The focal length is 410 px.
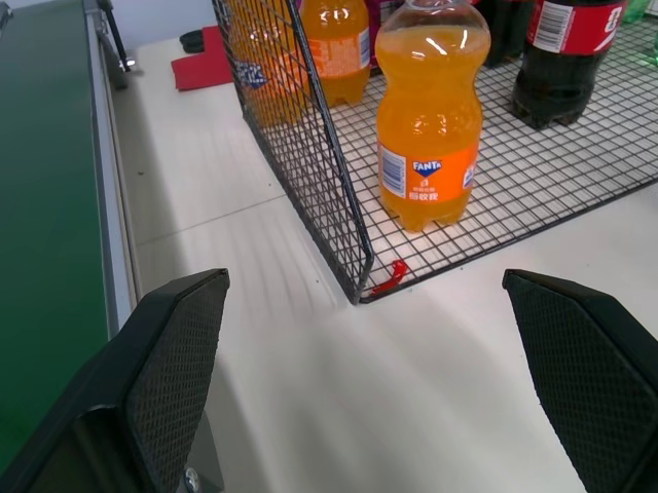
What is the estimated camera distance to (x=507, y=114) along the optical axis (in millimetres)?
372

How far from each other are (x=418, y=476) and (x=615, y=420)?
0.140 meters

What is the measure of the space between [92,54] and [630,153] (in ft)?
1.544

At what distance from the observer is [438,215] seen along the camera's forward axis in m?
0.266

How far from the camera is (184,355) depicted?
0.074 m

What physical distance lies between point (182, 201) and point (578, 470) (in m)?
0.315

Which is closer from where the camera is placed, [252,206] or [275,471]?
[275,471]

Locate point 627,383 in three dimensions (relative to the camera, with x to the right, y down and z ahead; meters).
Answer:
(0.046, 0.021, 0.061)

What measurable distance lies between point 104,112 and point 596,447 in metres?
0.330

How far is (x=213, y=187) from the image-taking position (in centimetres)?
33.7

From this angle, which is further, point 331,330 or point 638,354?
point 331,330

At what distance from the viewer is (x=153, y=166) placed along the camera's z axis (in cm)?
36.4

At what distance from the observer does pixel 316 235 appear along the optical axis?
0.285 meters

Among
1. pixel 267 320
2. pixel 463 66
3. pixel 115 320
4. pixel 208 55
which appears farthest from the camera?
pixel 208 55

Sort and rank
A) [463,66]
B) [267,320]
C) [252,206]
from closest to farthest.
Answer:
[463,66]
[267,320]
[252,206]

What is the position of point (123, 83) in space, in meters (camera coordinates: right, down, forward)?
(-0.233, -0.187, 0.457)

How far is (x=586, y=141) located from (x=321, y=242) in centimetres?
24.2

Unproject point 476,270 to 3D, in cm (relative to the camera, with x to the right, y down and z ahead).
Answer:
(9.3, 1.4, 25.6)

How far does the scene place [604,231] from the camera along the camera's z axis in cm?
26.6

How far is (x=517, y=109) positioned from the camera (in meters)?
0.360

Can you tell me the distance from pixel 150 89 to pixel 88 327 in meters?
0.383

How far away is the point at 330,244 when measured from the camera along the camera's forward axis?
27.2 cm

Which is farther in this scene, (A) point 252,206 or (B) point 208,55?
(B) point 208,55
